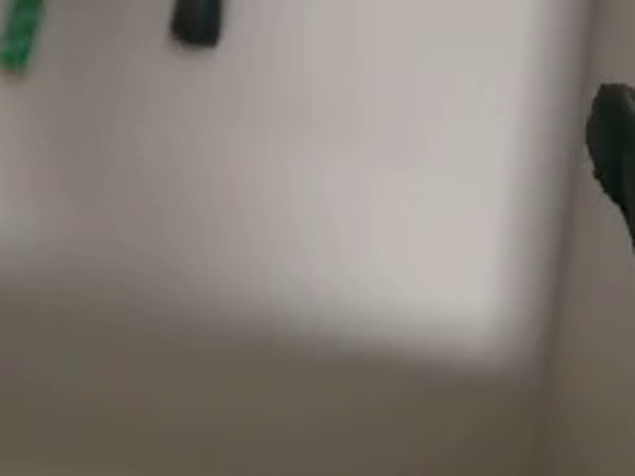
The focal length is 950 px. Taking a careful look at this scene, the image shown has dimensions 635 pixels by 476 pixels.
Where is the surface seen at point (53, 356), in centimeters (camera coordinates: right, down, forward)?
(-10.7, 4.8, 37.8)

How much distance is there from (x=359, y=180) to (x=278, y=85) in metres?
0.054

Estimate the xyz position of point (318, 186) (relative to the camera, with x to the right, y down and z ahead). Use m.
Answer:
(-0.001, -0.023, 0.408)

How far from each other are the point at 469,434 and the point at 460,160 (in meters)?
0.115

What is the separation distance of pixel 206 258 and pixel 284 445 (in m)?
0.082

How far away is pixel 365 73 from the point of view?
412 mm

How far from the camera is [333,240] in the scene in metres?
0.409

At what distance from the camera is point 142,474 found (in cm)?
38.4

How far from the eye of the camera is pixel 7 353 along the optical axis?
0.374m

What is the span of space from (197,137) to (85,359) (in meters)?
0.103

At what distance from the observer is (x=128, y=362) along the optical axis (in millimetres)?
385

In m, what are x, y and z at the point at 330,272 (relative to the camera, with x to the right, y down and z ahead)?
(0.004, 0.014, 0.407)

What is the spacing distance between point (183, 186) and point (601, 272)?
0.172 meters

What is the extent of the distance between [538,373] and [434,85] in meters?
0.129

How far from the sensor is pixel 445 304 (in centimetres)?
41.6

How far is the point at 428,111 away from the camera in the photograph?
41.9cm

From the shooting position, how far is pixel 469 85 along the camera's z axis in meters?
0.423

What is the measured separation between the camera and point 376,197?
1.358ft
